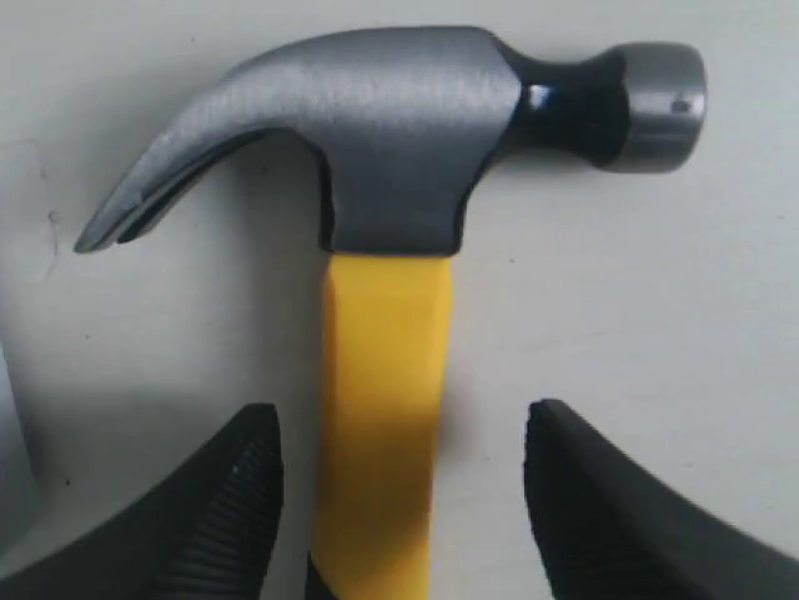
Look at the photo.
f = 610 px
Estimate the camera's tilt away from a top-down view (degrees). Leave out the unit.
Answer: 13
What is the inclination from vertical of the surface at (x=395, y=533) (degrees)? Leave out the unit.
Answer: 78
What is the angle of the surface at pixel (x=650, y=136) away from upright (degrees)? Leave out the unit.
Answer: 62
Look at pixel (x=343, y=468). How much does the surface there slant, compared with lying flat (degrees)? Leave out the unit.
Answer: 17
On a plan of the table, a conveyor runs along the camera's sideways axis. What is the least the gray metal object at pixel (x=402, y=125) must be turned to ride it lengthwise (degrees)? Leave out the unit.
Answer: 1
